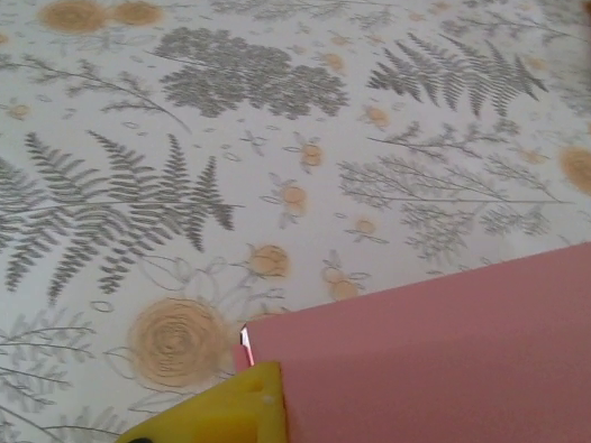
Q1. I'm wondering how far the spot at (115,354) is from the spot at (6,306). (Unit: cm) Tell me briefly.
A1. Going straight from the spot at (6,306) to the spot at (115,354) covers 5.0 cm.

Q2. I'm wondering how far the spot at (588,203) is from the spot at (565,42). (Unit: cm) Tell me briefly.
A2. Going straight from the spot at (565,42) to the spot at (588,203) covers 20.4 cm.

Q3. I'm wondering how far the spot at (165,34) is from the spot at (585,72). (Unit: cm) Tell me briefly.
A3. Going straight from the spot at (585,72) to the spot at (165,34) covers 35.0 cm.

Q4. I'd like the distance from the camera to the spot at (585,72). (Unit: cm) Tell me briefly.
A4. From the lens, the spot at (585,72) is about 38.2 cm away.

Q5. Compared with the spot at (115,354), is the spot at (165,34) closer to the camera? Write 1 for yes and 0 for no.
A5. 0

